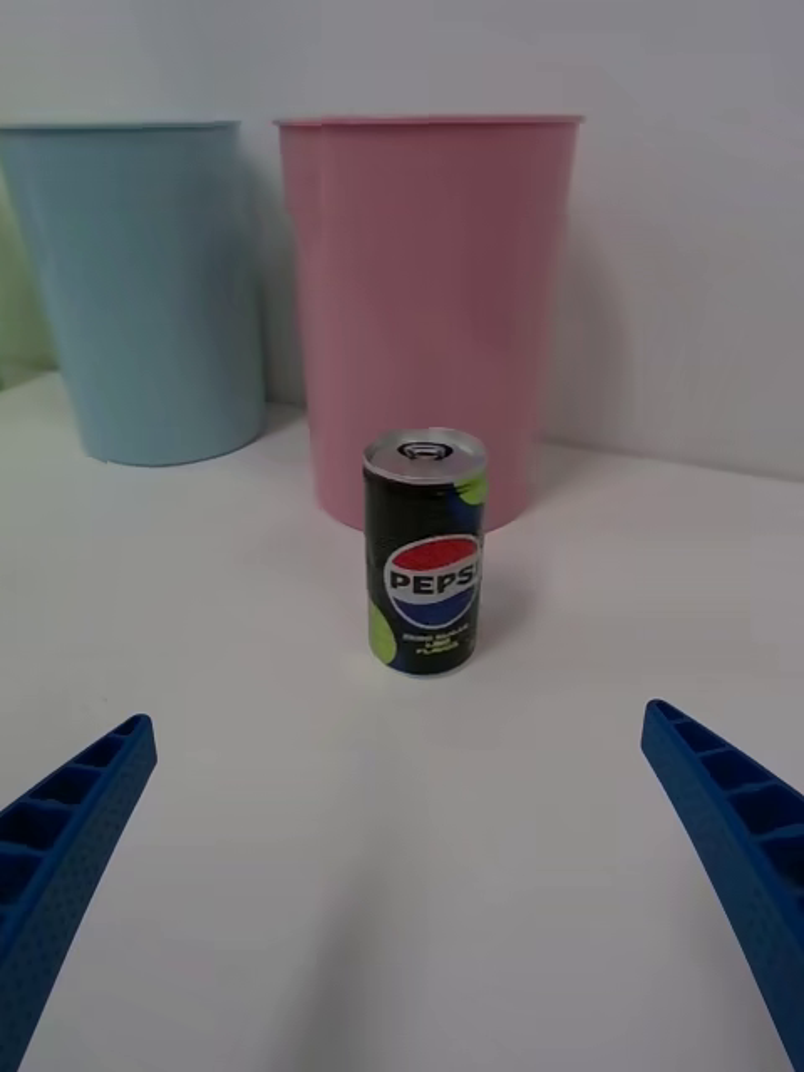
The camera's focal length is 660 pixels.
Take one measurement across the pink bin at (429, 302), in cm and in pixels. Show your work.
Actual span ≈ 14.3 cm
Edge pixels: (298, 323), (550, 323)
Span in the image = 550 - 298 = 252 px
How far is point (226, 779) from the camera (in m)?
0.256
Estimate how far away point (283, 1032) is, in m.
0.183
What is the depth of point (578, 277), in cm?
45.8
